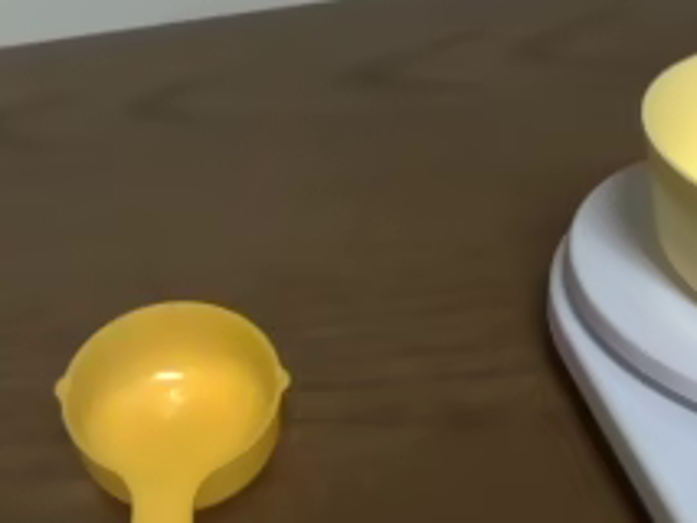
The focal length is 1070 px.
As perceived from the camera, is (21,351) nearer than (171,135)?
Yes

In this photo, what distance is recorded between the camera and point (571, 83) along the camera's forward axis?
0.527m

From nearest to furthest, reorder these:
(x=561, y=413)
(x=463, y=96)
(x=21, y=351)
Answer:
(x=561, y=413)
(x=21, y=351)
(x=463, y=96)

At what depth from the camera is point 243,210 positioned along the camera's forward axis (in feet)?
1.443

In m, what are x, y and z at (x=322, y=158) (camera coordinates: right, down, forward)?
(-0.013, -0.046, 0.473)

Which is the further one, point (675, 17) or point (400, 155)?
point (675, 17)

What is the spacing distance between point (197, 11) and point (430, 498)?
1.226 ft

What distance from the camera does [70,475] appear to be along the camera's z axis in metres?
0.321

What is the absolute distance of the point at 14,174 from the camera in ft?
1.535

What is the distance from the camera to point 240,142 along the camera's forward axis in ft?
1.595

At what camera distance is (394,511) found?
0.312 m

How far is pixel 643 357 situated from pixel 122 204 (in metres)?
0.228

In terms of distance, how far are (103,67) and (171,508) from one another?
328 millimetres

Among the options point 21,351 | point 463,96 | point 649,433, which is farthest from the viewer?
point 463,96

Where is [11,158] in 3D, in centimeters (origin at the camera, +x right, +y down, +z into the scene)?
(-15.7, -4.8, 47.9)

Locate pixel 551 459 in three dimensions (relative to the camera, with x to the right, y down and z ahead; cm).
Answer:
(5.9, 5.8, 32.9)

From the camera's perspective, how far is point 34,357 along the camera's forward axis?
36.7 centimetres

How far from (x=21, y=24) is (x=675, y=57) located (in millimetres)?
350

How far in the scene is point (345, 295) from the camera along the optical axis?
0.393 metres

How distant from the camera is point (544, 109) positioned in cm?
50.6

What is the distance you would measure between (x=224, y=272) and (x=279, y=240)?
3.0 centimetres

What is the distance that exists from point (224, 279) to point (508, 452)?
0.423ft
